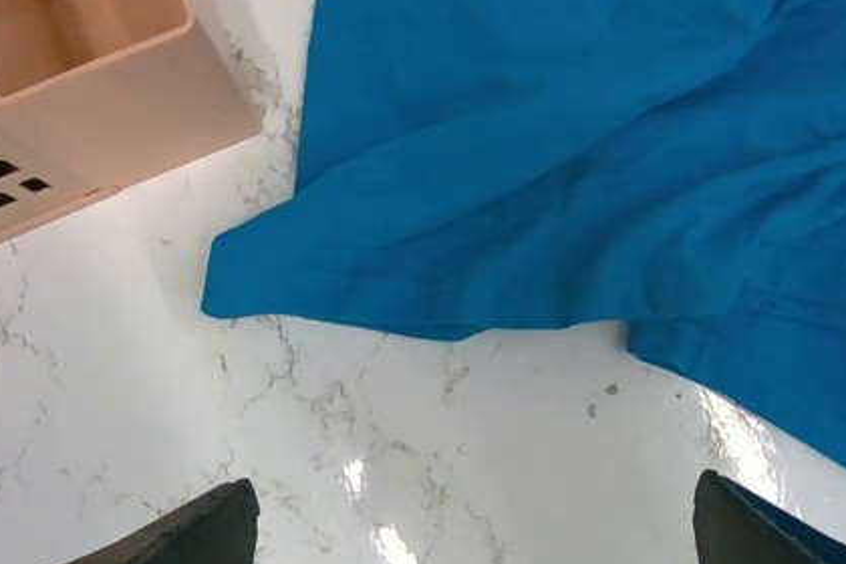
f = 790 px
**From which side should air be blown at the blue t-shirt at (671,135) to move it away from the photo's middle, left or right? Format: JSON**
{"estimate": "left"}

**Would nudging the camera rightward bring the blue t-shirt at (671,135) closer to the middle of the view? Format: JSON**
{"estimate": "yes"}

